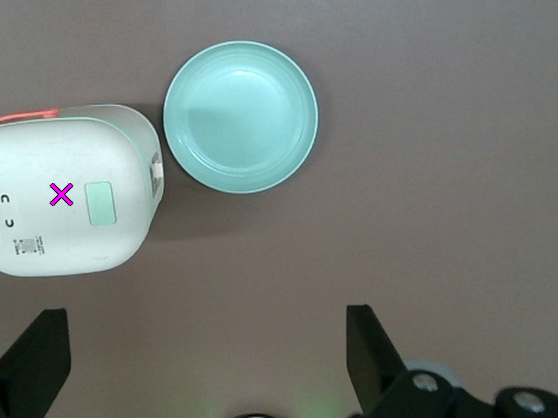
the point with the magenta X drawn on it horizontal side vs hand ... left
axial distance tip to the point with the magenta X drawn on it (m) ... 0.300
